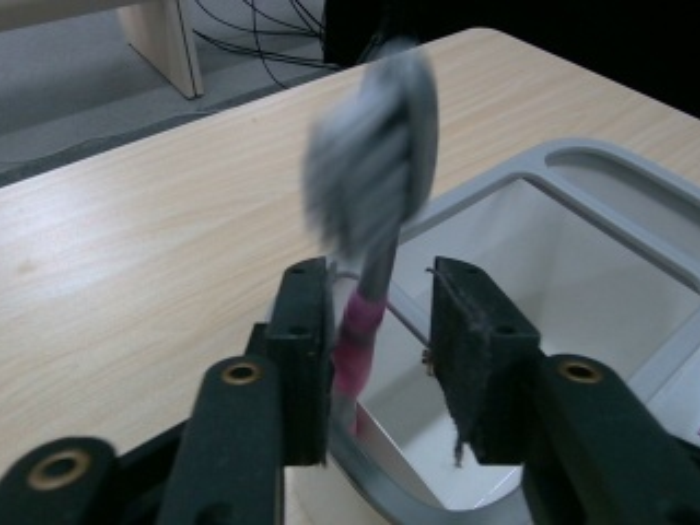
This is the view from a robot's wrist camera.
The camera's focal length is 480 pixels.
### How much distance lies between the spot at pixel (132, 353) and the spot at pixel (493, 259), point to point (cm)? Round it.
About 18 centimetres

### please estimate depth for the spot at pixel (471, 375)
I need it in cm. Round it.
About 8 centimetres

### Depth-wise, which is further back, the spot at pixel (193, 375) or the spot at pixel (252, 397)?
The spot at pixel (193, 375)

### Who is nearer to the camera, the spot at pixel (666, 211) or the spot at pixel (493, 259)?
The spot at pixel (666, 211)

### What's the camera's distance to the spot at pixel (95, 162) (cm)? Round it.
About 33 centimetres

